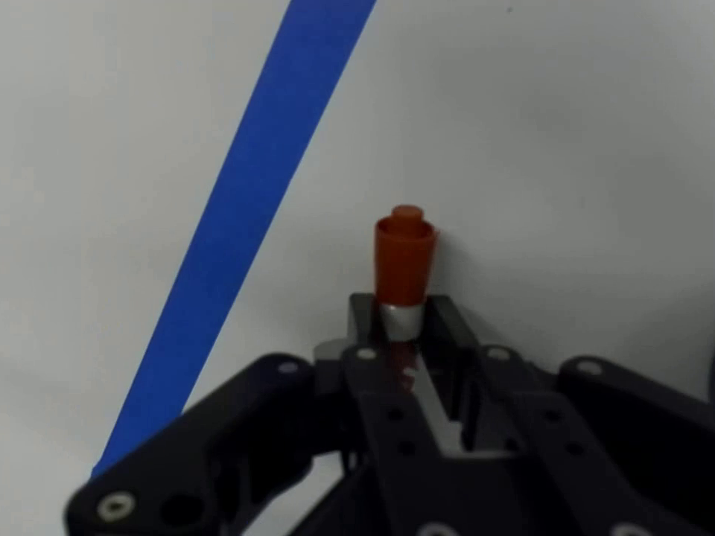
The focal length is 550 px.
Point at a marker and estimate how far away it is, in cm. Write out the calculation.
Pixel: (404, 261)
Endpoints: (405, 205), (405, 342)
Apparent span = 342 - 205 = 137 px
Real span ≈ 4.0 cm
Depth = focal length * real span / apparent span = 550 * 4.0 / 137 = 16.1 cm
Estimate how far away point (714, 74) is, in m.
0.147
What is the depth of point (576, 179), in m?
0.162
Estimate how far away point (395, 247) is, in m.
0.146
